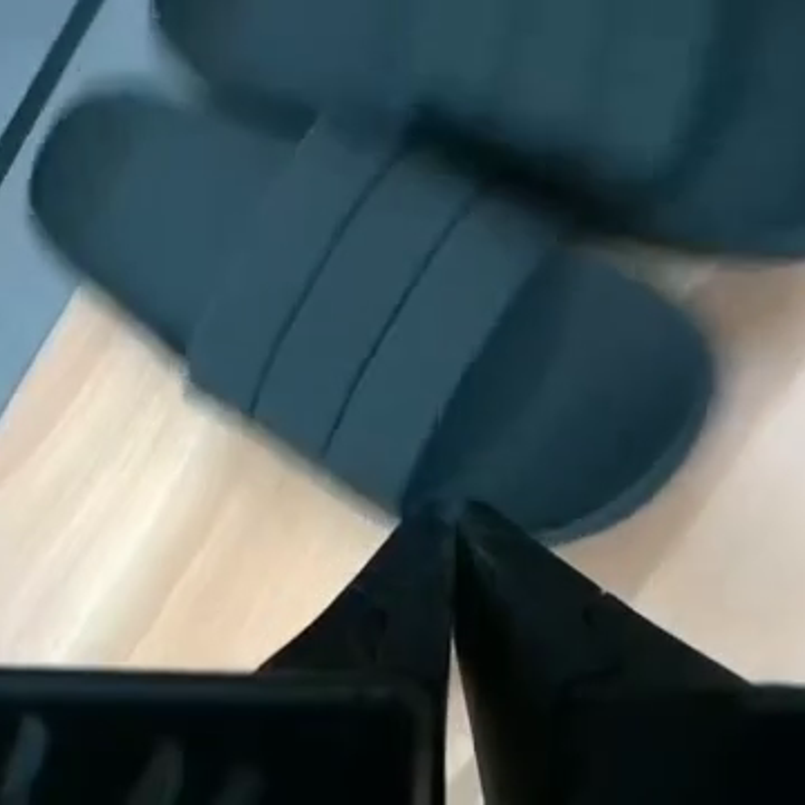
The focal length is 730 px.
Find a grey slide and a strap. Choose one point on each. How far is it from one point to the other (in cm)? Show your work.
Grey slide: pixel (374, 302), depth ~ 19.1 cm
Strap: pixel (497, 244), depth ~ 18.6 cm
Offset across the image ~ 3.5 cm
Depth offset = 19.1 - 18.6 = 0.5 cm
Distance = sqrt(offset across the image**2 + depth offset**2) = sqrt(3.5**2 + 0.5**2) = 3.5 cm
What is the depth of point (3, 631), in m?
0.27
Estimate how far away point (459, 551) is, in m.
0.09
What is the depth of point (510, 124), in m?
0.20
